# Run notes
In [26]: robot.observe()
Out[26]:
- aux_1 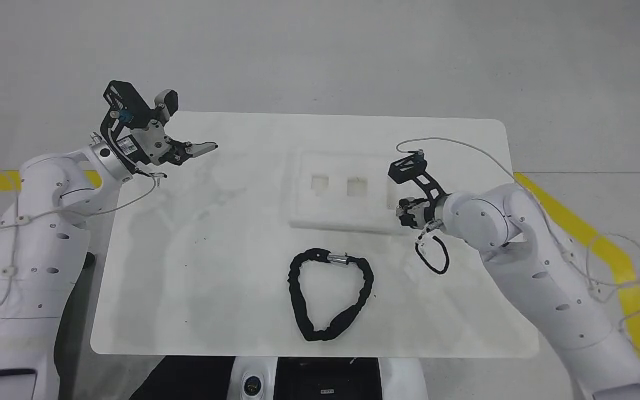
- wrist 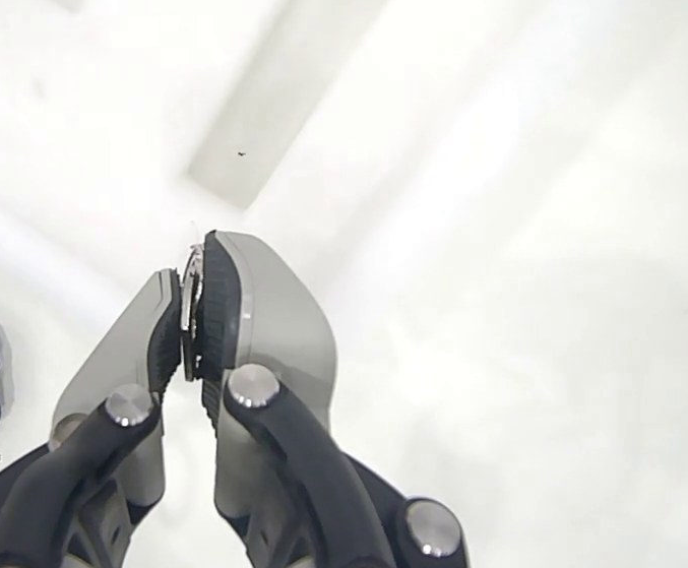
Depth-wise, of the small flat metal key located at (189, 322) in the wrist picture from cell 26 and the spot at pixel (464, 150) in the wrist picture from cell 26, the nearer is the small flat metal key located at (189, 322) in the wrist picture from cell 26.
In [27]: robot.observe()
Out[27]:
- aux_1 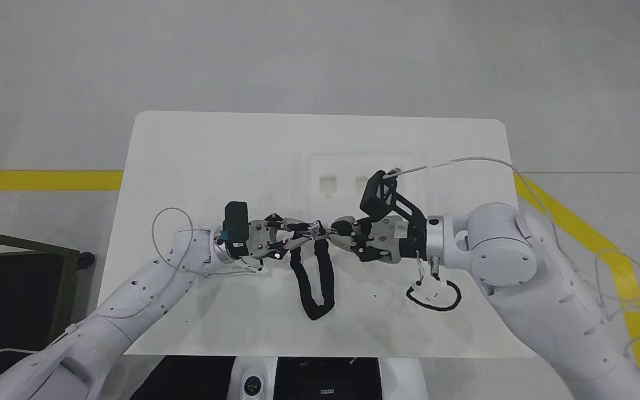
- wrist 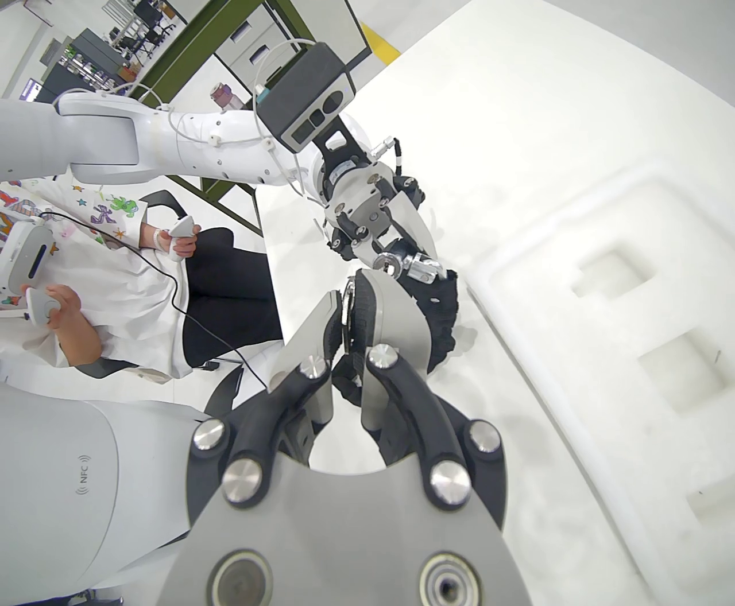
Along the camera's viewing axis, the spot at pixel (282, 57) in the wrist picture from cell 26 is 13.2cm out.
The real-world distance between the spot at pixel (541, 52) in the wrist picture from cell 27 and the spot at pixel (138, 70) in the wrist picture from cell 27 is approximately 613.2cm.
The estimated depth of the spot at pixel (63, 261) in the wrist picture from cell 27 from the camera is 57.0cm.
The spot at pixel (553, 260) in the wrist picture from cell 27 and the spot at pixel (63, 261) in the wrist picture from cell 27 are 89.6cm apart.
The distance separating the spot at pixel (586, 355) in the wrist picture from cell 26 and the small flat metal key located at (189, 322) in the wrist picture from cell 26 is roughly 16.0cm.
